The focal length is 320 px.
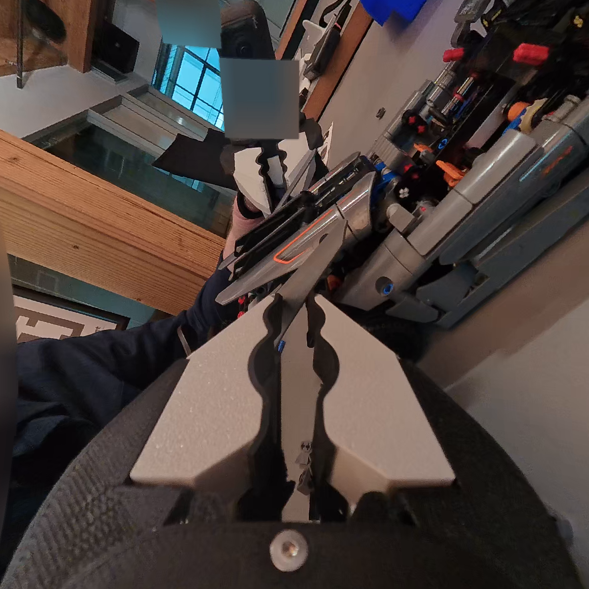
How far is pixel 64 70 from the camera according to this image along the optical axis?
4273 mm

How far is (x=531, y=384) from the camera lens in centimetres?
11.9

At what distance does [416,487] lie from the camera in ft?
0.19

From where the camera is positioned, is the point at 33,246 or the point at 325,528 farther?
the point at 33,246

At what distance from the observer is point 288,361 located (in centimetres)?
32.6

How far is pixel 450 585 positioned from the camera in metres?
0.04

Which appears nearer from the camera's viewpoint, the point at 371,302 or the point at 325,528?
the point at 325,528

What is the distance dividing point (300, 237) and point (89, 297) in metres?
3.41

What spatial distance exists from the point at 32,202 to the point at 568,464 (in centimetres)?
82.7

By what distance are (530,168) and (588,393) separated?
0.08 m

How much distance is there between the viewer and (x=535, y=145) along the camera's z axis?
0.11m

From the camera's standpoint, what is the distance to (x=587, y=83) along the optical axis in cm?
12.2

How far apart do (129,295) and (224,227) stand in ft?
13.62

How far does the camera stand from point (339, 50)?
597 millimetres

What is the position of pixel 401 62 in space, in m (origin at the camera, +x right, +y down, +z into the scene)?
(0.116, -0.249, 0.384)

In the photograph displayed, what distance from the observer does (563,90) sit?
0.415 ft

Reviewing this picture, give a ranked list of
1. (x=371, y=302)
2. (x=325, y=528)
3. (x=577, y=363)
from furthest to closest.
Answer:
(x=371, y=302)
(x=577, y=363)
(x=325, y=528)

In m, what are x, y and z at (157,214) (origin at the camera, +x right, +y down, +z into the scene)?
(-0.328, -0.182, 0.796)

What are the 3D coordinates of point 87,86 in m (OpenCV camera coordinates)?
(-2.562, -2.504, 4.268)

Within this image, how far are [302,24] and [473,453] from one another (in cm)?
190.6

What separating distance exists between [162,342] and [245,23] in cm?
36.7

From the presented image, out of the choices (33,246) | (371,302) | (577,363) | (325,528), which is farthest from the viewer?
(33,246)

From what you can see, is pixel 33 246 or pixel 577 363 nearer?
pixel 577 363
